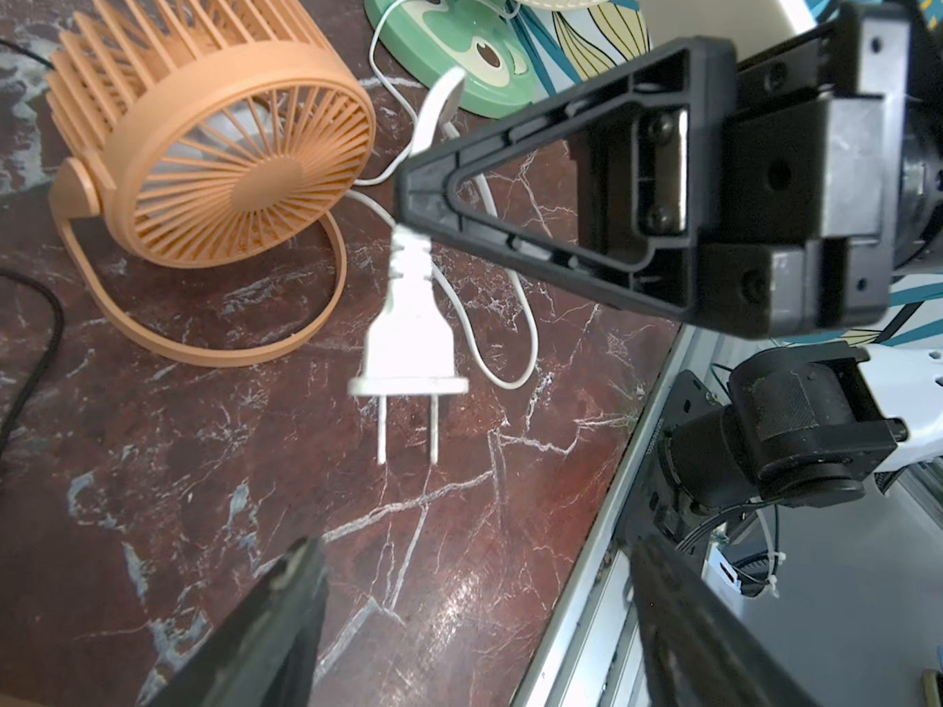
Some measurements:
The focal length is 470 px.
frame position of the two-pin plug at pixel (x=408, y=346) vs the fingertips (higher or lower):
Higher
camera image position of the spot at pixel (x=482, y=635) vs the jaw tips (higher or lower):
Lower
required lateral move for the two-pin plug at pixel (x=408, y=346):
Left
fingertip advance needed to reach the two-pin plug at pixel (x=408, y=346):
0.033 metres
